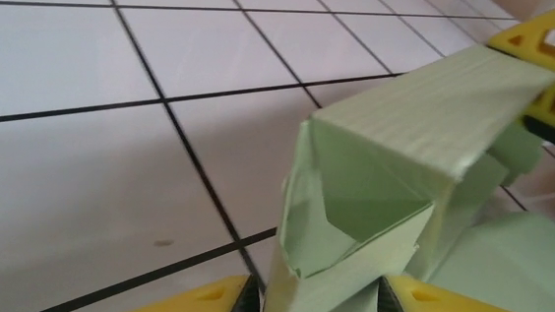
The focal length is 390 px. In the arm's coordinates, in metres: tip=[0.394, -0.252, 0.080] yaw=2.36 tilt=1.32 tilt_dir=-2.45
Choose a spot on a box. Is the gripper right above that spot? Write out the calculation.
Box: at (394, 159)
Going straight down, the gripper lands at: (318, 293)
Gap right in the picture: about 0.004 m
Gap up in the picture: about 0.013 m
Picture right, in the arm's axes = (cos(yaw), sin(yaw)) = (cos(2.36), sin(2.36)) = (-0.710, 0.704)
Picture up, in the arm's axes = (-sin(yaw), cos(yaw)) = (-0.704, -0.710)
Move = gap right * picture right + gap up * picture up = 0.004 * (-0.710, 0.704) + 0.013 * (-0.704, -0.710) = (-0.012, -0.006) m
Goal = tip + move = (0.394, -0.252) + (-0.012, -0.006) = (0.382, -0.258) m
Length of the move = sqrt((-0.012)^2 + (-0.006)^2) = 0.013 m
Lined up (within 0.02 m)? 0.013 < 0.02, so yes
